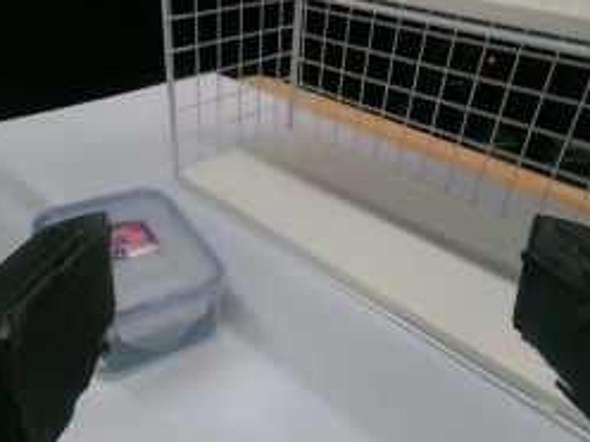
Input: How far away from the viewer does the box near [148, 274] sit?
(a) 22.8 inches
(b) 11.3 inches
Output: b
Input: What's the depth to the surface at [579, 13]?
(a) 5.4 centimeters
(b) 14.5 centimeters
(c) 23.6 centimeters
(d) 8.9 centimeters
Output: c
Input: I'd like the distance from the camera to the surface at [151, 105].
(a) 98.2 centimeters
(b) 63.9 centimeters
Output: b
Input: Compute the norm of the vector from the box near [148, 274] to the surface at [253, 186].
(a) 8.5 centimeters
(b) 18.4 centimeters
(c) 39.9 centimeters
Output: b
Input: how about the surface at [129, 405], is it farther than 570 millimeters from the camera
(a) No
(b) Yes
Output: a
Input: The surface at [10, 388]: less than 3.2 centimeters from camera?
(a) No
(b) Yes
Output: a
